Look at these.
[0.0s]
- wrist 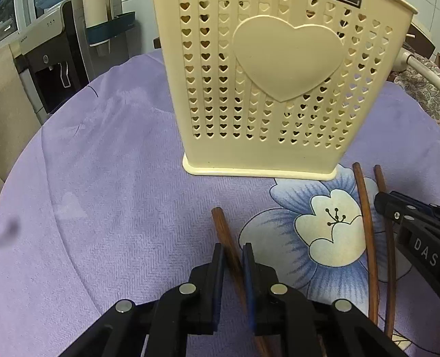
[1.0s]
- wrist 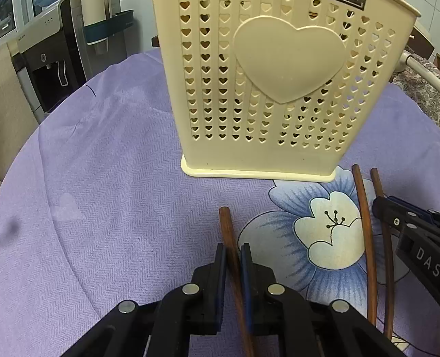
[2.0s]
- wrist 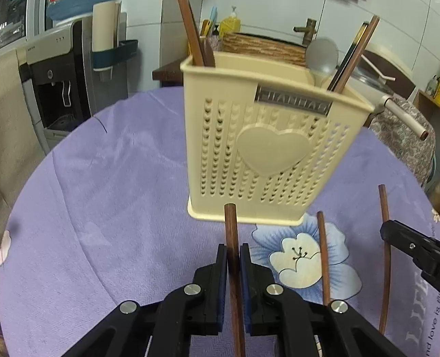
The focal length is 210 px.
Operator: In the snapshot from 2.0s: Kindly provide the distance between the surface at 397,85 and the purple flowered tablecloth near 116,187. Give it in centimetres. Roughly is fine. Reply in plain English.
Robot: Just about 106 centimetres.
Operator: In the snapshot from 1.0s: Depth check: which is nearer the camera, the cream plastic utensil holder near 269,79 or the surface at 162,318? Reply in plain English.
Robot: The surface at 162,318 sits closer.
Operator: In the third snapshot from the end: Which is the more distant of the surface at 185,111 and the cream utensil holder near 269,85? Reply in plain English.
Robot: It would be the surface at 185,111.
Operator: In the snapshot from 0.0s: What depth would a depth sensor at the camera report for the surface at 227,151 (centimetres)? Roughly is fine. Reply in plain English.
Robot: I'd estimate 15 centimetres.
